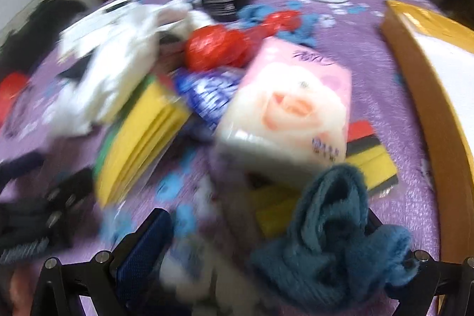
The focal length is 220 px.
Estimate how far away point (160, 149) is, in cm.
10.0
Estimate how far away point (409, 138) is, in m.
0.14
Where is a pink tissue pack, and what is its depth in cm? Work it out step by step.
Location: (283, 125)
Edge pixels: (238, 88), (345, 144)
Size in pixels = sqrt((345 - 238)^2 + (144 - 88)^2) = 121 px
True size: about 5.5 cm
Distance = focal length * true size / size in pixels = 220 * 5.5 / 121 = 10.0 cm
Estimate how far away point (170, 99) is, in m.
0.09
